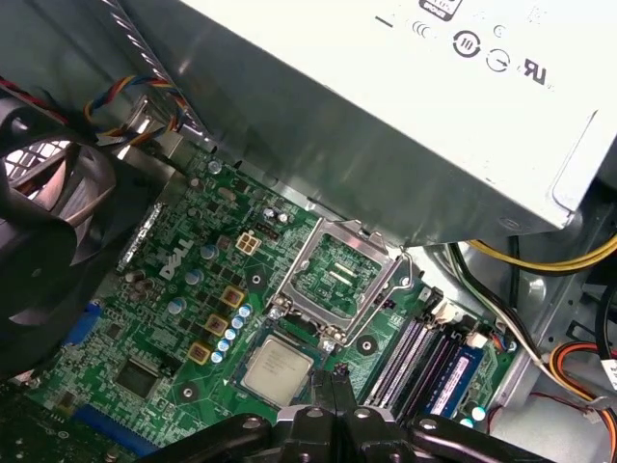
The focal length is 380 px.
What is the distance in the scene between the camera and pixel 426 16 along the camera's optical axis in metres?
0.088

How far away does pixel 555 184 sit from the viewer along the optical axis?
0.285 ft

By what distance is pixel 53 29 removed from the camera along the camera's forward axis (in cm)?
12.1

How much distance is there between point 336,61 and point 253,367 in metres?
0.176

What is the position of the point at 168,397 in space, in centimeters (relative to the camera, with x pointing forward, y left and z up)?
(21.8, 8.1, -9.3)

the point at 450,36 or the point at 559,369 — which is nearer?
the point at 450,36

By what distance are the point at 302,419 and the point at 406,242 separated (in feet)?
0.389

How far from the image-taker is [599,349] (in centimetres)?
16.9

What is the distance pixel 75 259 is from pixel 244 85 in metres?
0.106

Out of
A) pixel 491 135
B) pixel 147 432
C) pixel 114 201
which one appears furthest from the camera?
pixel 147 432

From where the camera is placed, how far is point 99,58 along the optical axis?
0.473ft

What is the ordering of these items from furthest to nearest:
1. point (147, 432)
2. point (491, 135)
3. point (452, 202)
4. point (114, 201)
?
point (147, 432), point (114, 201), point (452, 202), point (491, 135)

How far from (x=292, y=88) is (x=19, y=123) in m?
0.065

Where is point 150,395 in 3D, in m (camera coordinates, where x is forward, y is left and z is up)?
(0.217, 0.091, -0.092)

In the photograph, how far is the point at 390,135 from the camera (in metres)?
0.091

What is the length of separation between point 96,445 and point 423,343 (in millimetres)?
183

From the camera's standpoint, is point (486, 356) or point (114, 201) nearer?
point (114, 201)

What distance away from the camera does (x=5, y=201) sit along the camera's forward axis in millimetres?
113

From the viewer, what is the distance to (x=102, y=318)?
219mm

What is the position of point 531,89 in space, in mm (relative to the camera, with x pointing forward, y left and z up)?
(88, -52, 34)

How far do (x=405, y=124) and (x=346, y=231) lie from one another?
11.9cm

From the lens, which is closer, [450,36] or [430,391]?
[450,36]

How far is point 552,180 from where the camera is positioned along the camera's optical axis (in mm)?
87
